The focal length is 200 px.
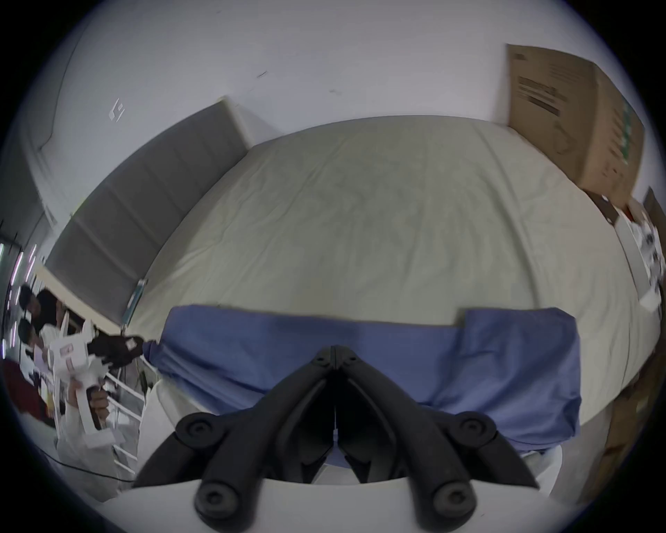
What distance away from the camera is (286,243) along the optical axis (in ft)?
1.155

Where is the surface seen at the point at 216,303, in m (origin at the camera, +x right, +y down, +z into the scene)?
(-0.207, 0.065, 0.309)

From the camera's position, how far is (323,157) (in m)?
0.552

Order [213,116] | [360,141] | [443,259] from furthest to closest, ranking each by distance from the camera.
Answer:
[213,116]
[360,141]
[443,259]

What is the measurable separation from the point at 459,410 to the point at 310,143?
0.855 m

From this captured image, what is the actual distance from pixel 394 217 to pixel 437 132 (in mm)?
519

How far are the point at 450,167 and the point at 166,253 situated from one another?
857 mm

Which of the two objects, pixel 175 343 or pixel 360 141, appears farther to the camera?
pixel 360 141

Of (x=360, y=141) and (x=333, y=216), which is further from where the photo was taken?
(x=360, y=141)

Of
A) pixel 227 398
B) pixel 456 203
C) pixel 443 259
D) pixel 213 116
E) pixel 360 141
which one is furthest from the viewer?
pixel 213 116

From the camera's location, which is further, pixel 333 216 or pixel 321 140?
pixel 321 140

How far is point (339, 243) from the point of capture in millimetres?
320

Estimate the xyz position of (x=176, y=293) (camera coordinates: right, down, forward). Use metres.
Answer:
(-0.359, 0.061, 0.357)

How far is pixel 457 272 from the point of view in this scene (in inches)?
9.35

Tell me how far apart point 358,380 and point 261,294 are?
10.20 inches

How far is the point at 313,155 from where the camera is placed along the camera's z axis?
0.587m

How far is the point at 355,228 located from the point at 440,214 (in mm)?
154

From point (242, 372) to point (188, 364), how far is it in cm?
11.3

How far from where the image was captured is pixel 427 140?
19.81 inches

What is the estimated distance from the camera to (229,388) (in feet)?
0.643

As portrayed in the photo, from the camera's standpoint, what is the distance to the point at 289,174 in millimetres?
536

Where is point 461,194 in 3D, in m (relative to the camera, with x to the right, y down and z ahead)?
(0.258, -0.145, 0.323)

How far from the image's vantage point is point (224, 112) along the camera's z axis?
73.4 cm
